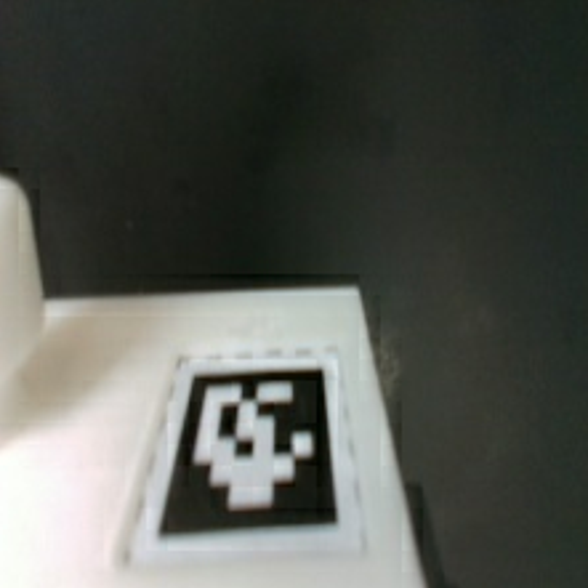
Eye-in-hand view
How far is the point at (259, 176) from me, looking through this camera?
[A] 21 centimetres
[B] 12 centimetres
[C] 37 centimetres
B
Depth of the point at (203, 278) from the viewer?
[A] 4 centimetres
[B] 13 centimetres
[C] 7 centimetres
B
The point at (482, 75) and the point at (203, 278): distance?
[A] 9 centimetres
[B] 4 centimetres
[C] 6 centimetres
A
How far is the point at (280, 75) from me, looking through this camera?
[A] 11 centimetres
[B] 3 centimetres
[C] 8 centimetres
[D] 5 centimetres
A
